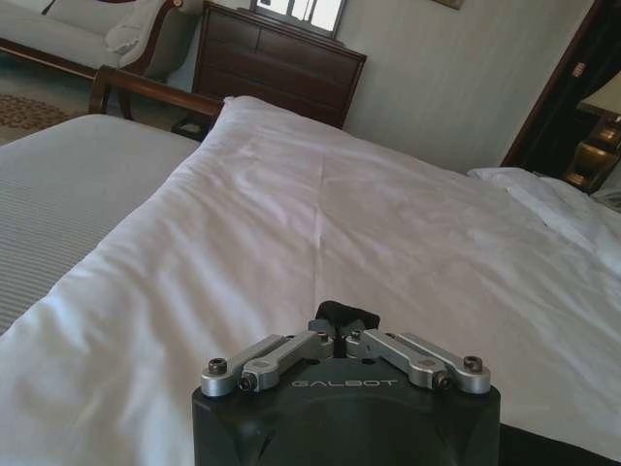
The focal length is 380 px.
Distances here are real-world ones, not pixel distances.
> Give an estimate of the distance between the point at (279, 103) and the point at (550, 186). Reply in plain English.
As the crow flies, the point at (279, 103) to the point at (550, 186) is 191.8 centimetres.
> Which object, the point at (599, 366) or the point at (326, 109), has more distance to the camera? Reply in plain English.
Of the point at (599, 366) and the point at (326, 109), the more remote from the camera is the point at (326, 109).
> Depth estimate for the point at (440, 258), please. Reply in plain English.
The range from the camera to the point at (440, 258) is 74.2 centimetres.
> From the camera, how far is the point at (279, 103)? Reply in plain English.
From the viewpoint of this photo, the point at (279, 103) is 282.2 centimetres away.
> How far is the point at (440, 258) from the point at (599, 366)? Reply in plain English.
The estimated distance from the point at (599, 366) to the point at (440, 258) is 29.9 centimetres.
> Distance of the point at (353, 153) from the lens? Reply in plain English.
The point at (353, 153) is at a depth of 119.9 centimetres.
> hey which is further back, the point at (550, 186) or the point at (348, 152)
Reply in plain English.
Depth comparison of the point at (550, 186) and the point at (348, 152): the farther is the point at (550, 186).
